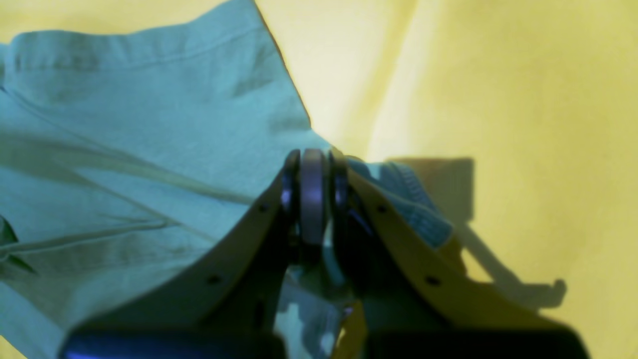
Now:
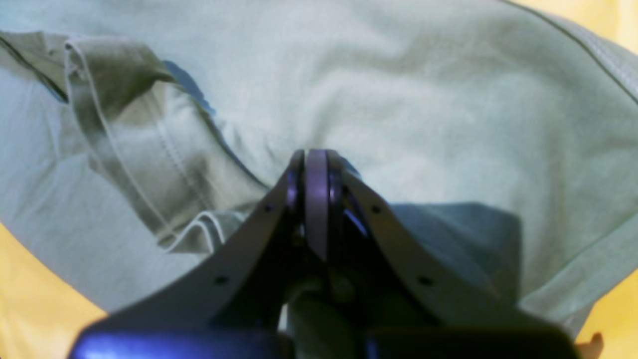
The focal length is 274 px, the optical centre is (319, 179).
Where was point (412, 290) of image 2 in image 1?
on the gripper
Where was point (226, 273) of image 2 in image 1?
on the gripper
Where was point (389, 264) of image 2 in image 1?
on the gripper
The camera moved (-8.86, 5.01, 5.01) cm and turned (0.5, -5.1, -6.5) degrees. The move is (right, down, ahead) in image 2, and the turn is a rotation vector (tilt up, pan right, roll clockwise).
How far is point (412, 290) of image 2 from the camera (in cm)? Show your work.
Match in image 1: it moves with the camera, so can't triangulate
Depth: about 5.5 cm
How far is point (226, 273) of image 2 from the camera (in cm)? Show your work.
Match in image 1: it moves with the camera, so can't triangulate
Depth: about 5.9 cm
